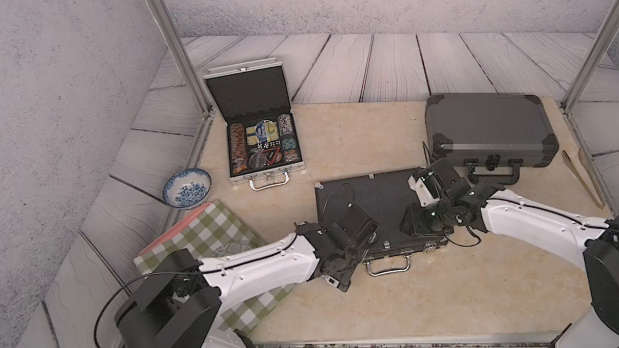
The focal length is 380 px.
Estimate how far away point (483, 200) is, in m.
0.63
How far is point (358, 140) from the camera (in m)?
1.14
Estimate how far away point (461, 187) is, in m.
0.71
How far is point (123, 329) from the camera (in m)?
0.45
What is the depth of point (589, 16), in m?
1.03
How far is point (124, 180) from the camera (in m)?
0.86
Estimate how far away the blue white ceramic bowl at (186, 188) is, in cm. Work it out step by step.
Physical size ≈ 10.2 cm
Edges: (186, 168), (186, 208)
Size in pixels = 208 - 168 = 40 px
Distance = focal length * physical size / size in pixels = 380 * 10.2 / 40 = 96.9 cm
